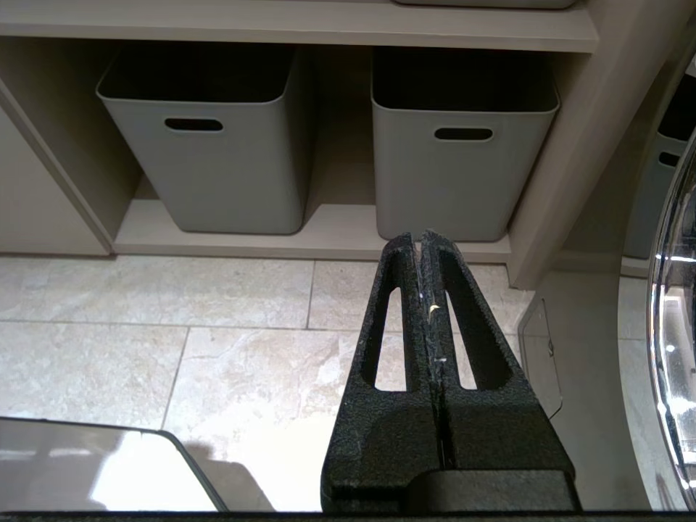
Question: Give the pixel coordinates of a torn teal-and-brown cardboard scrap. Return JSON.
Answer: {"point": null}

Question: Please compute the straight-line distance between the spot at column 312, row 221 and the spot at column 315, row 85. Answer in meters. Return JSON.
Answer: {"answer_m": 0.280}

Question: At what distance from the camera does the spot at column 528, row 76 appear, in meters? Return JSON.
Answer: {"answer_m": 0.683}

